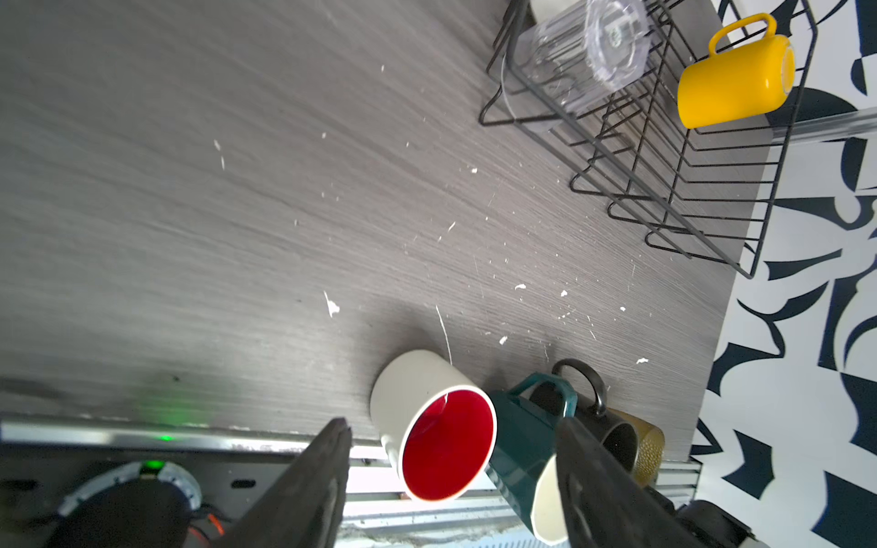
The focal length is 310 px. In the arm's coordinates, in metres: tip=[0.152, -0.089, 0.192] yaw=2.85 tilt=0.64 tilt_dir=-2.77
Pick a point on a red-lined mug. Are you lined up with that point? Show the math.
Red-lined mug: pixel (437, 426)
Where the gripper would land, going straight down: (337, 312)
Offset right in the picture ≈ 0.083 m
Offset up in the picture ≈ -0.109 m
Picture right, in the arm's axes = (cos(yaw), sin(yaw)) = (cos(2.85), sin(2.85)) = (-0.958, 0.287)
Picture up, in the arm's axes = (-sin(yaw), cos(yaw)) = (-0.287, -0.958)
Move = offset right × picture right + offset up × picture up = 0.083 × (-0.958, 0.287) + (-0.109) × (-0.287, -0.958) = (-0.048, 0.128) m
Target = tip + move = (0.152, -0.089) + (-0.048, 0.128) = (0.104, 0.039) m
Distance to move = √((-0.048)² + 0.128²) = 0.137 m
Lined up (within 0.02 m)? 0.137 ≥ 0.02, so no
